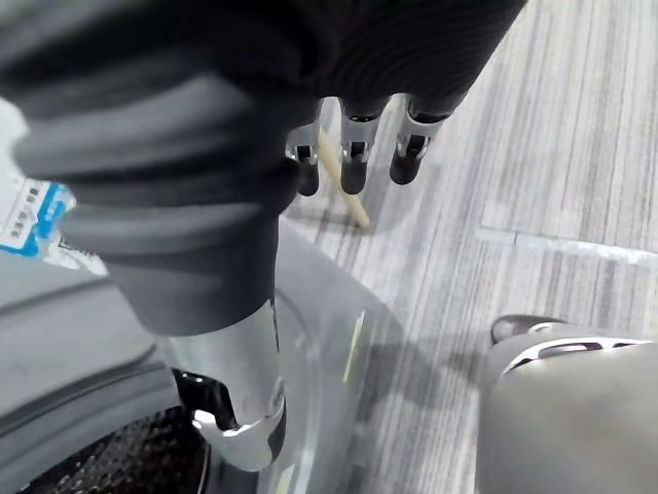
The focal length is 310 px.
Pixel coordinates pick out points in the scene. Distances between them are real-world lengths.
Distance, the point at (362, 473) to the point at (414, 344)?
around 23.2 centimetres
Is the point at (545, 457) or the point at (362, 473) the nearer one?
the point at (545, 457)
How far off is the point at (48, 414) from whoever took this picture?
around 12.0 centimetres
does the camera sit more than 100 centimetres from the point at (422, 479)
no
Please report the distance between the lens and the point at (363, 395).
around 55.2 centimetres
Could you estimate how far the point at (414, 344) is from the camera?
around 54.5 centimetres
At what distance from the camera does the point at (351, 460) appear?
around 52.9 centimetres
